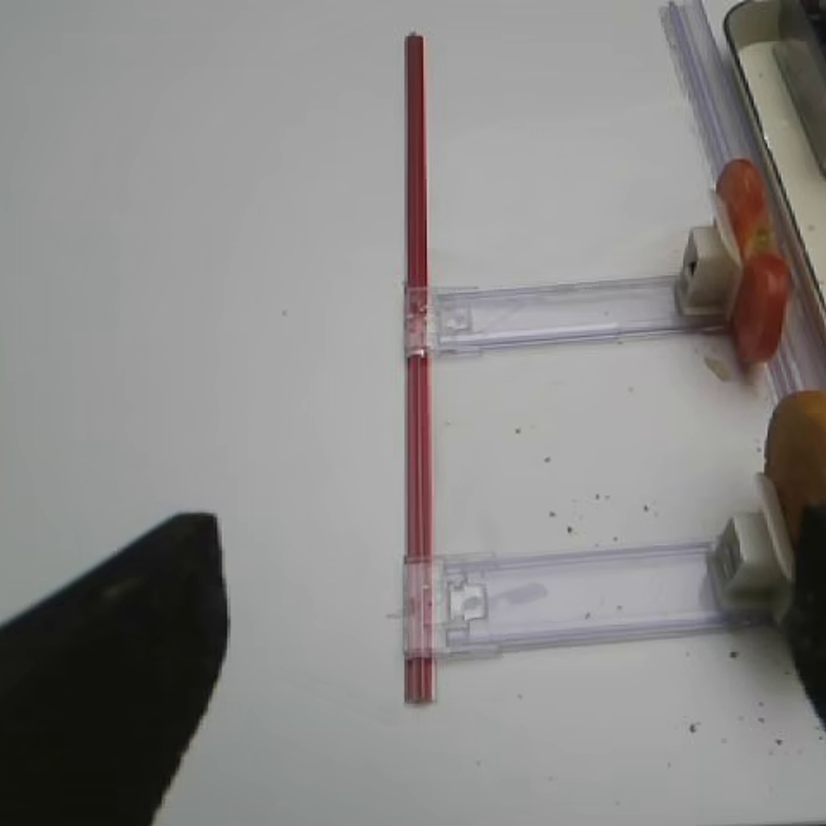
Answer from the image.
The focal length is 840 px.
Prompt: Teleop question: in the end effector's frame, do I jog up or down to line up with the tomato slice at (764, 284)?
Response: Down

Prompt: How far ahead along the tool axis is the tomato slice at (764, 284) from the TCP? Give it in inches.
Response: 9.0 in

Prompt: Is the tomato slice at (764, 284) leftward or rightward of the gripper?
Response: Right

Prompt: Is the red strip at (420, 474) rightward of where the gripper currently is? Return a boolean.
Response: False

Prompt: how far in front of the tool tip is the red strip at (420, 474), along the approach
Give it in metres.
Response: 0.221 m

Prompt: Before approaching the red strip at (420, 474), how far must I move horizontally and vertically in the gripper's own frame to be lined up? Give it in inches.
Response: Left 1.4 in and down 4.1 in

